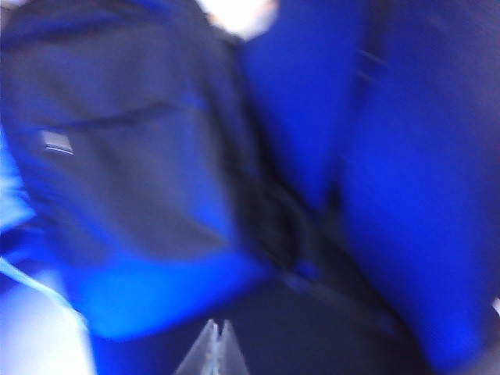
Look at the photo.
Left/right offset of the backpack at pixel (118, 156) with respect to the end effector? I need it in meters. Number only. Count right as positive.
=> -0.17
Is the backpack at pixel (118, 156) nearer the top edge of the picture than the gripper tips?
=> yes
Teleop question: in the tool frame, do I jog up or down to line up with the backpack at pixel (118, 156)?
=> down
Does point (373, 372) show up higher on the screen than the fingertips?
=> no
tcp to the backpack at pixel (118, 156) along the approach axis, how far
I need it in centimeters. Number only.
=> 34
